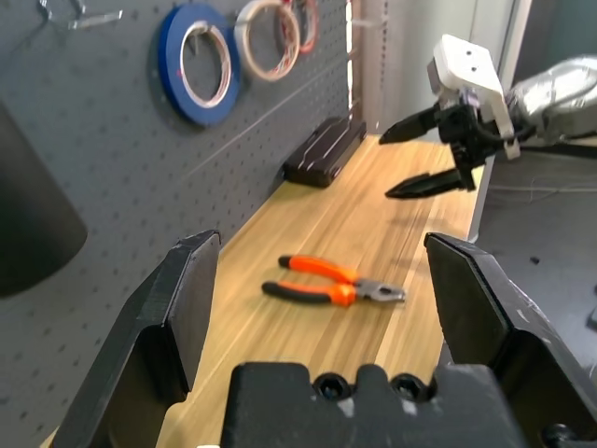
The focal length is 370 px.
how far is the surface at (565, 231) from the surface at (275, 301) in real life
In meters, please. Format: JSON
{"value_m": 1.306}
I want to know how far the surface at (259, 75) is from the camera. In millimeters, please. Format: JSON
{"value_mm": 445}
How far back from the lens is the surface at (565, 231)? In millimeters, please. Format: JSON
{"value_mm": 1279}
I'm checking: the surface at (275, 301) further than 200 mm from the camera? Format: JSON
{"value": true}
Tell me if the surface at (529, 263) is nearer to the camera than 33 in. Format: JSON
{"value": false}
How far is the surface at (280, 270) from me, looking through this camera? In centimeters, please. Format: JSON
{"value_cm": 45.1}
